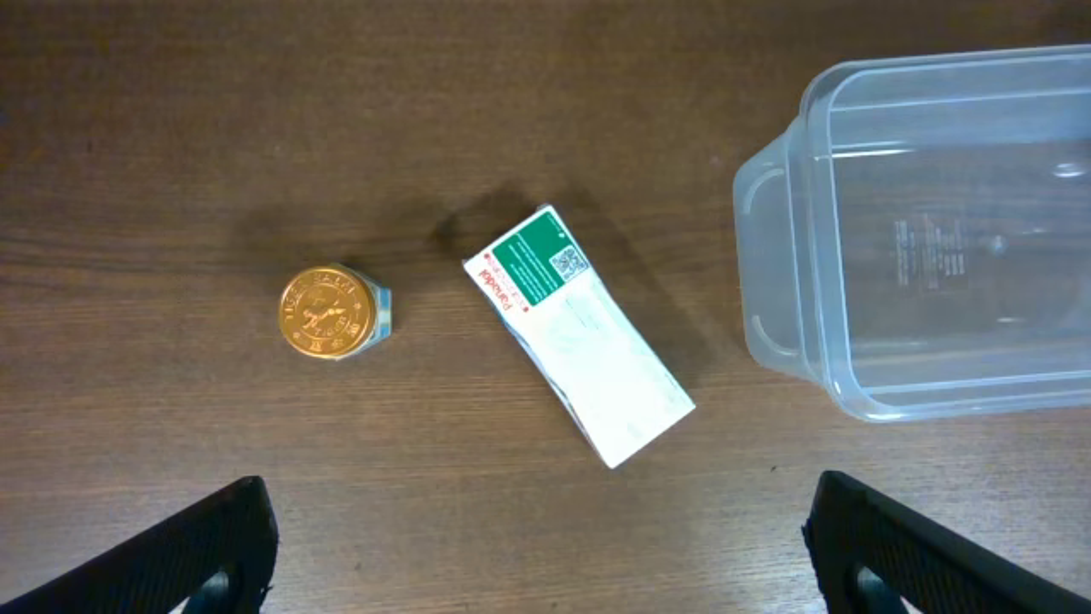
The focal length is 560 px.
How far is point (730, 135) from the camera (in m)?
0.302
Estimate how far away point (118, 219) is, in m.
0.278
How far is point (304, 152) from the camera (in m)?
0.285
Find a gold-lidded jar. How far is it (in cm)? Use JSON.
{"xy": [334, 314], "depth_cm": 23.3}
